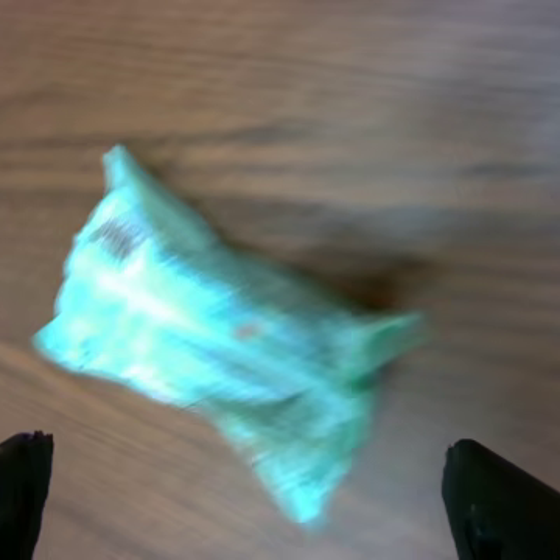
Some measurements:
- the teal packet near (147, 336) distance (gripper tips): 0.100m
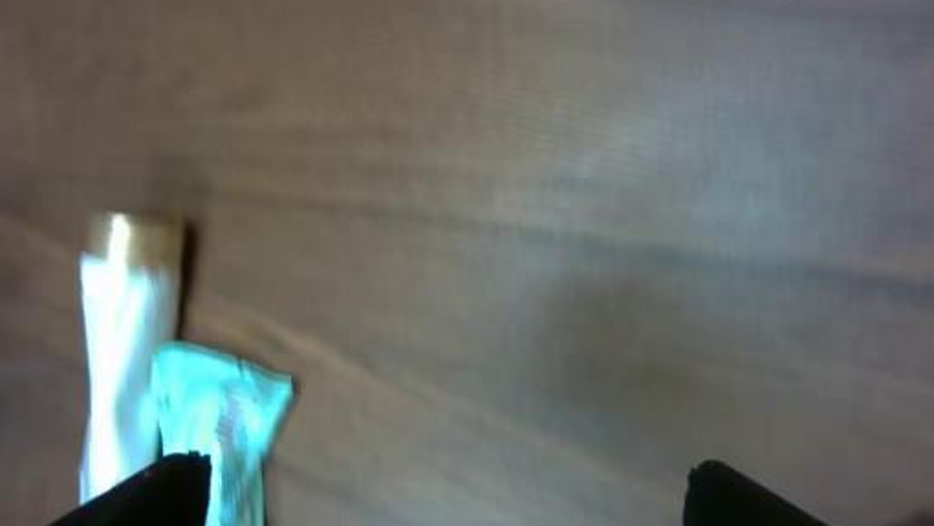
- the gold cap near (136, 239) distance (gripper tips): 0.273m
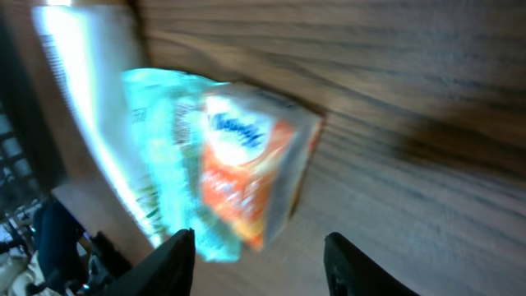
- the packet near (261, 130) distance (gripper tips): 0.043m
